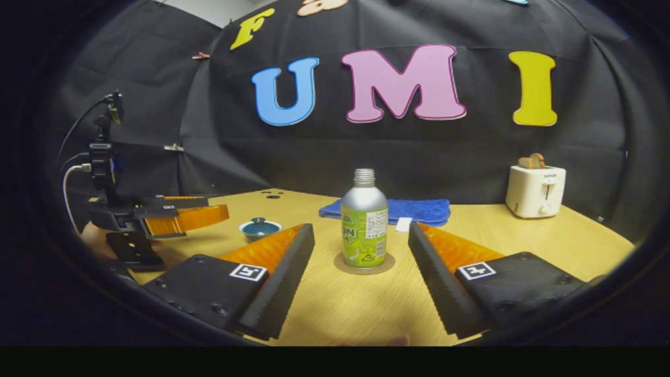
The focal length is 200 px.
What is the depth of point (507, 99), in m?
0.435
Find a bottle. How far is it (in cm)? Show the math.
Position in the image: (363, 201)
Edges: (341, 218), (387, 218)
Span in pixels = 387 − 341 = 46 px
True span ≈ 6.4 cm
Depth = focal length × true span / span in pixels = 200 × 6.4 / 46 = 27.8 cm
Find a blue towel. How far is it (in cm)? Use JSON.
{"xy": [428, 211], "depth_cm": 49.3}
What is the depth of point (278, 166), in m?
0.783
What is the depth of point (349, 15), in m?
0.516
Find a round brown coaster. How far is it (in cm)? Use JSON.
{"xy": [342, 265], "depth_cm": 28.3}
